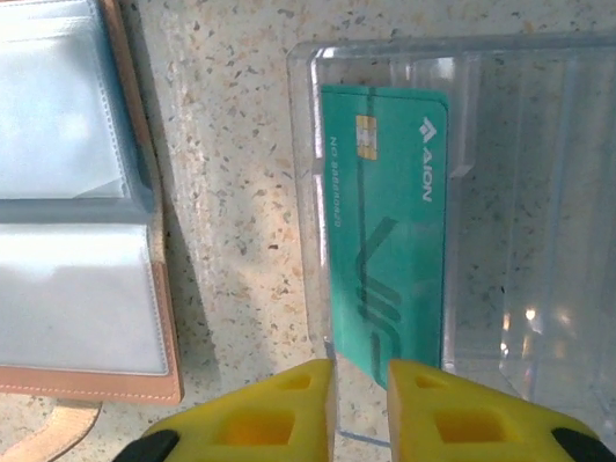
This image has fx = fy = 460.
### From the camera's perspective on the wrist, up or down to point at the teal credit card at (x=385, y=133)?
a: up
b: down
a

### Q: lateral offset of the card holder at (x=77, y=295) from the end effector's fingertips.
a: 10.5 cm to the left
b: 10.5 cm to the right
a

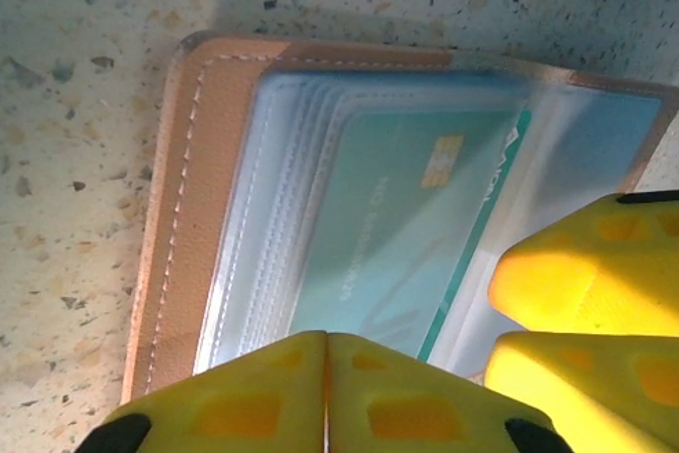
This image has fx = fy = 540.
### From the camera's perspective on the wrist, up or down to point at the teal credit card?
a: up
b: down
a

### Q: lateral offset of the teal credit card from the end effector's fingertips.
1.7 cm to the right

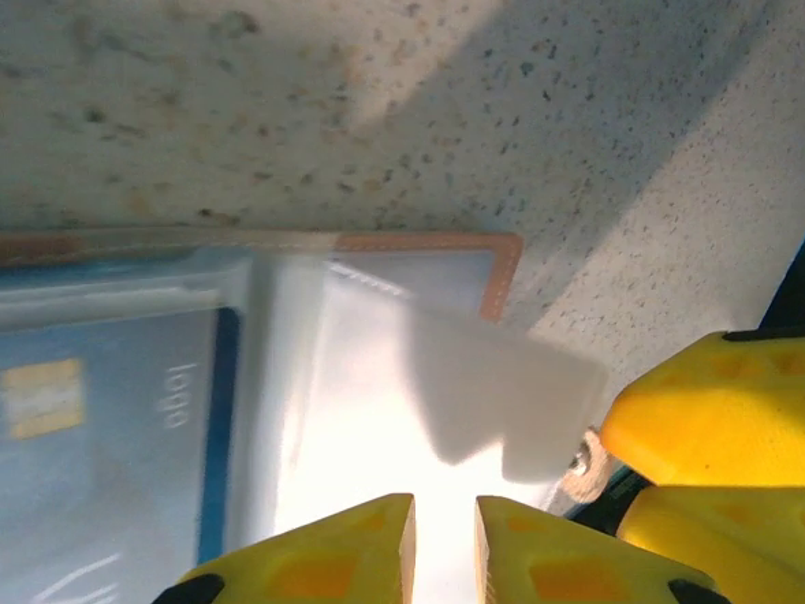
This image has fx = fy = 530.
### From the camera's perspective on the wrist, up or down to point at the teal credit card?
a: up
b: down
a

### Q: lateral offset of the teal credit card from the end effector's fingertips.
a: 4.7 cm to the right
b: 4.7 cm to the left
b

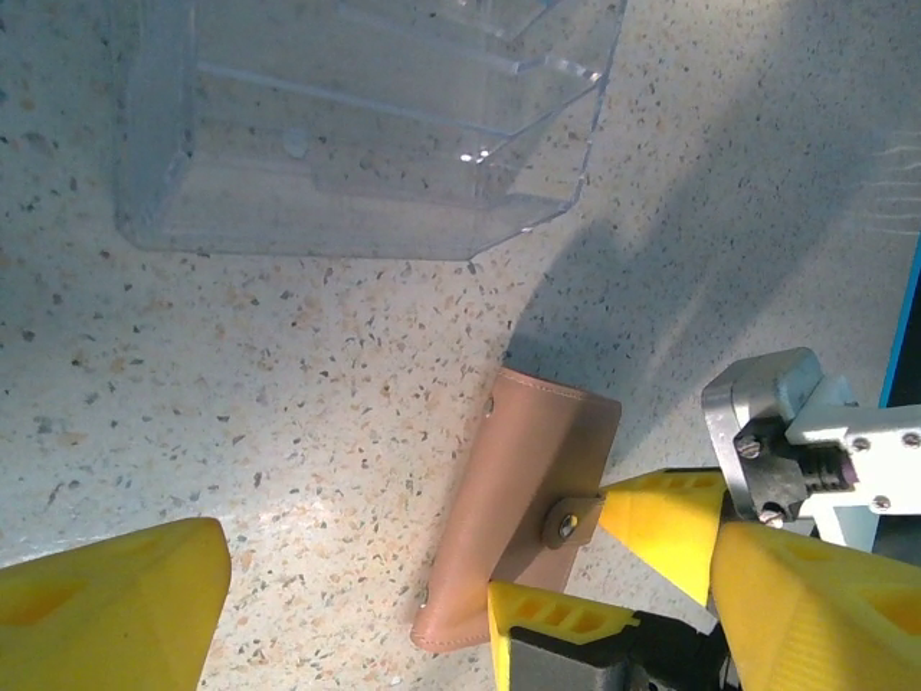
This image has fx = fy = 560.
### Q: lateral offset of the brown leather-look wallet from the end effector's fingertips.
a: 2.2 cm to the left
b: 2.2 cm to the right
b

